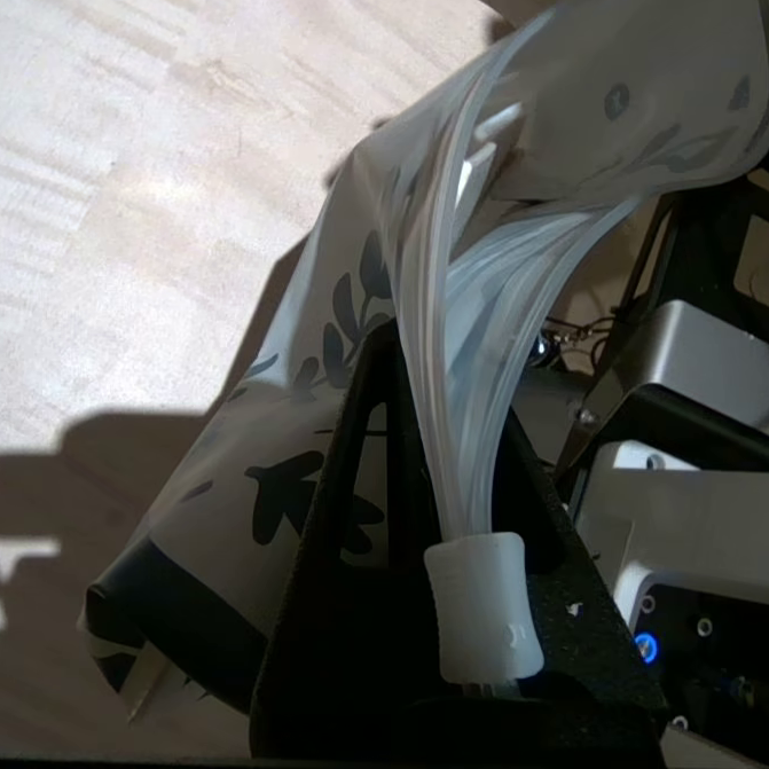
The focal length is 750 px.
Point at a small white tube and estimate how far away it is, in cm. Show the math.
Location: (473, 564)
Endpoints: (469, 536), (495, 684)
Span in the image = √((495 − 469)² + (684 − 536)²) = 150 px
Real span ≈ 1.2 cm
Depth = focal length × real span / span in the image = 750 × 1.2 / 150 = 6.0 cm
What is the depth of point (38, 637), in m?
0.220
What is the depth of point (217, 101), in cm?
25.7
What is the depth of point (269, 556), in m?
0.104
